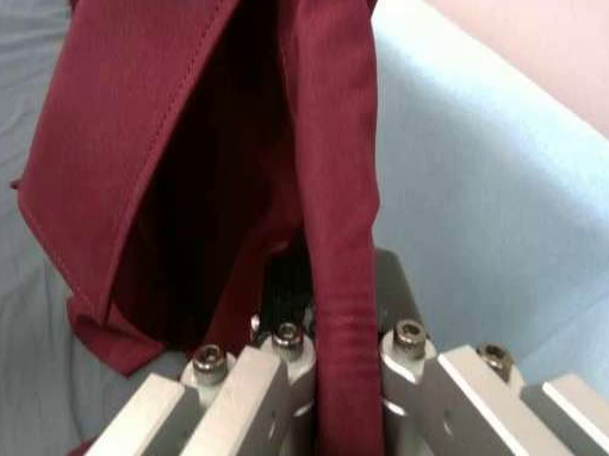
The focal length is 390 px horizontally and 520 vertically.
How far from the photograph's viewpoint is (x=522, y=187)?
0.523 meters

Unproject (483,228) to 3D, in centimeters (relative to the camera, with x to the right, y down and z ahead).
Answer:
(25.7, 0.0, 56.9)

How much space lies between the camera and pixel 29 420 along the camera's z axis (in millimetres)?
464

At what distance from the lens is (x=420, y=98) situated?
1.870 feet

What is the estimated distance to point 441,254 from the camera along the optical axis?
628 millimetres

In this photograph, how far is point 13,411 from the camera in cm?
46.6

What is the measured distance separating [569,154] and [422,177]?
0.185 m

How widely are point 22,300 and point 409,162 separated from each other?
1.951 ft

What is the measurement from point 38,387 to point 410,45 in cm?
62.1

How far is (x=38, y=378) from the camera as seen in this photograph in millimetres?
491

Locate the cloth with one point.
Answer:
[244, 114]

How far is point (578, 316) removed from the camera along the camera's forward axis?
1.687ft

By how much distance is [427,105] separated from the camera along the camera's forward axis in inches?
22.35

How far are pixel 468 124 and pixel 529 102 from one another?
78 mm

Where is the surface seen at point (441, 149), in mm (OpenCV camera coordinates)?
(198, -85, 573)
